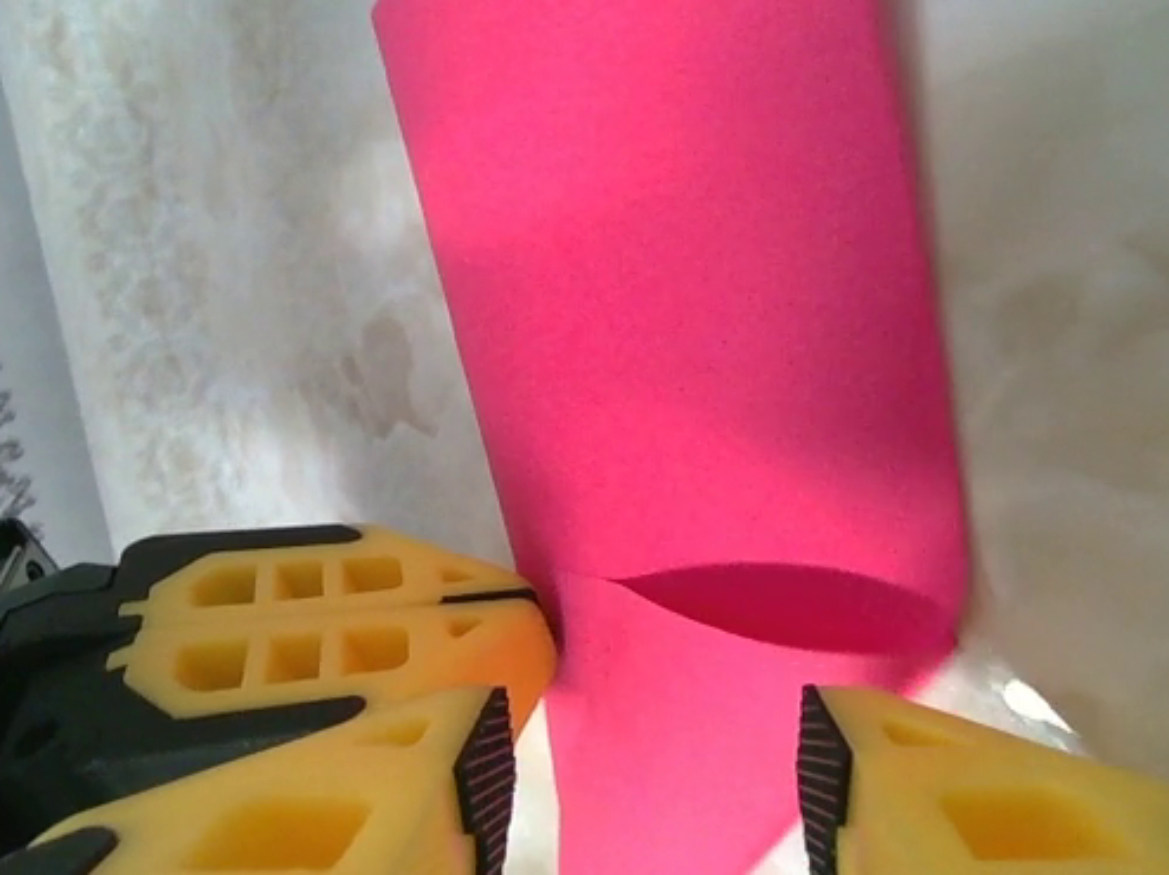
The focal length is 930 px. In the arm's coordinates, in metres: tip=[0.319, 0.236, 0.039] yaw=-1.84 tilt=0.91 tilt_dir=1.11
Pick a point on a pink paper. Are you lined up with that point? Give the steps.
Pink paper: pixel (642, 79)
Where the gripper would land, going straight down: (847, 631)
Error right in the picture ~ -0.036 m
Error up in the picture ~ 0.063 m
Picture right, in the arm's axes = (cos(yaw), sin(yaw)) = (cos(-1.84), sin(-1.84)) = (-0.266, -0.964)
Picture up, in the arm's axes = (-sin(yaw), cos(yaw)) = (0.964, -0.266)
Move = error right * picture right + error up * picture up = -0.036 * (-0.266, -0.964) + 0.063 * (0.964, -0.266) = (0.070, 0.018) m
New position = tip + move = (0.319, 0.236) + (0.070, 0.018) = (0.389, 0.254) m
Distance to move = sqrt(0.070**2 + 0.018**2) = 0.072 m
Lined up (within 0.02 m)? 0.072 >= 0.02, so no
